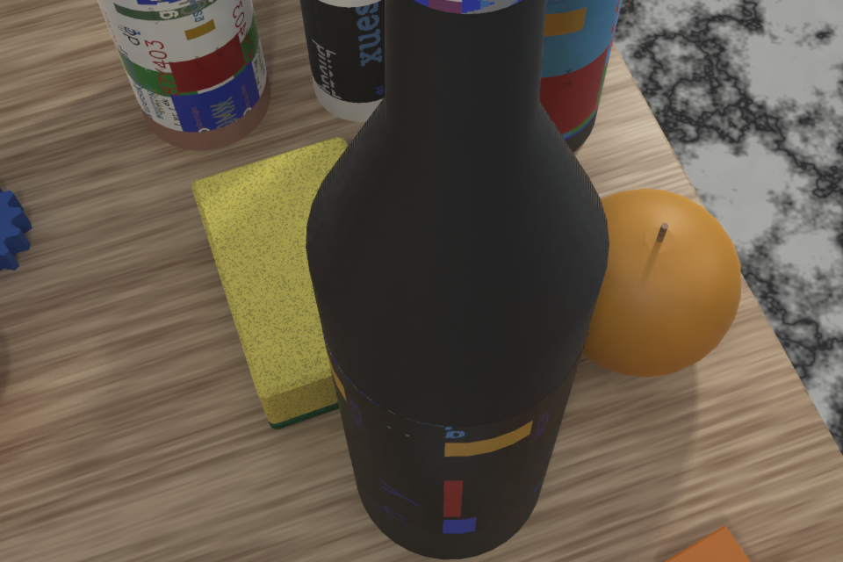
How far is point <179, 216> from me, looking through this camera? About 49.2 cm.
i need the depth for point <613, 304> About 40.3 cm.
Find the distance between point <75, 149> and the camera. About 50.9 cm.
quick q: point <136, 112> farther from cam than point <493, 262>? Yes.
Work out how far point <261, 138> is from the camera's viewpoint. About 51.1 cm.
